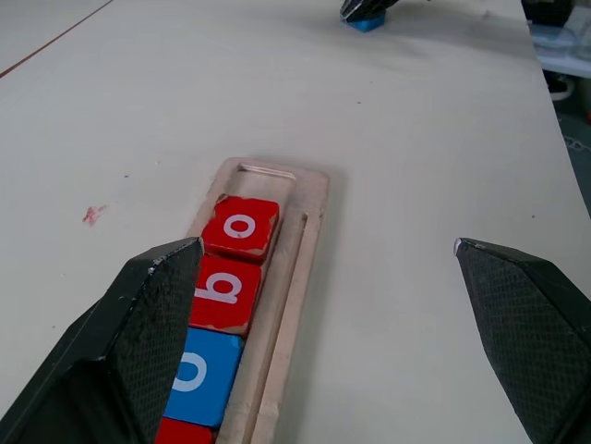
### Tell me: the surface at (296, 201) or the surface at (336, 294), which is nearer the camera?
surface at (336, 294)

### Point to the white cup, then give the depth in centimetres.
not in view

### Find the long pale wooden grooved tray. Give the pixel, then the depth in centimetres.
(301, 269), 15.8 centimetres

